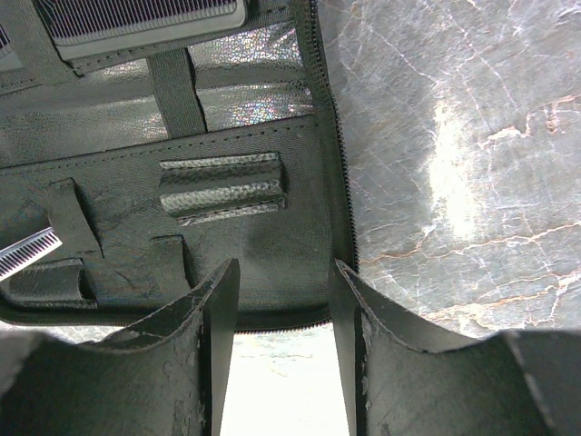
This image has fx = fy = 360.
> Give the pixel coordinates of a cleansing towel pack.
No cleansing towel pack in view, so I can't say.
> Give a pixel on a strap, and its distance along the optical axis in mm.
(222, 186), 143 mm
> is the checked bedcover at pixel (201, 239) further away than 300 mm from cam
I'd need a view that shows the checked bedcover, and this one doesn't.
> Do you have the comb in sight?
Yes.
